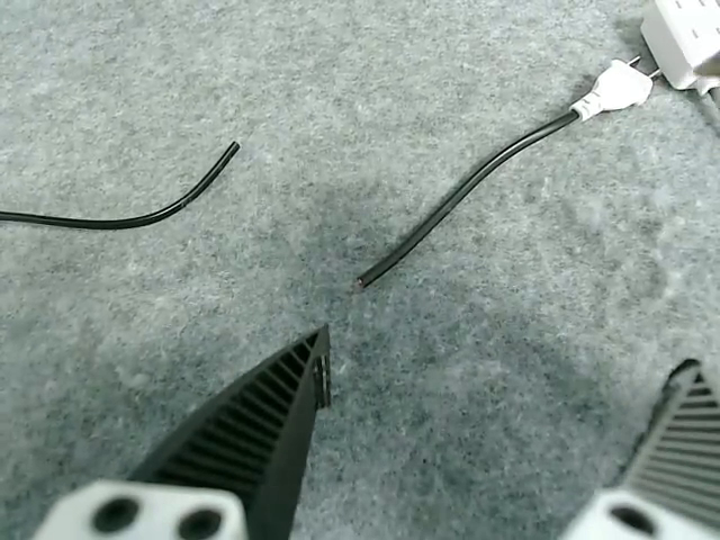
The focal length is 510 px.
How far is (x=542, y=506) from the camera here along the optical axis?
0.168 meters

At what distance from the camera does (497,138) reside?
242 millimetres

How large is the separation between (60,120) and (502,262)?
236 millimetres

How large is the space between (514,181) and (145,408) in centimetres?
18.0

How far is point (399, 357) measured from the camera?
194 millimetres

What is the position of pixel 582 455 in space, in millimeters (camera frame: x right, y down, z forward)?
(76, 63, 175)

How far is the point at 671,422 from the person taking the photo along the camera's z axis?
0.293ft

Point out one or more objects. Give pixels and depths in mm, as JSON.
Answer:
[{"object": "loose plug", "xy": [618, 84], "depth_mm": 238}]

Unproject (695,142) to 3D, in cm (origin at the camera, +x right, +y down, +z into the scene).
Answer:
(15.5, -5.9, 23.4)

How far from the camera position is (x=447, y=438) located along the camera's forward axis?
0.589 feet

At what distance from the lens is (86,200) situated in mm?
240

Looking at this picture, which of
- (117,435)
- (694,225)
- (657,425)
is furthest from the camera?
(694,225)

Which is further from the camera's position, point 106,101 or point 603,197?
point 106,101

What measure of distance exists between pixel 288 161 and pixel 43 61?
0.169 meters

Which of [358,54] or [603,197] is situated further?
[358,54]

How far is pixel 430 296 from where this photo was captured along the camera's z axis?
0.204 m

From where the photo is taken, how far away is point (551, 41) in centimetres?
27.3
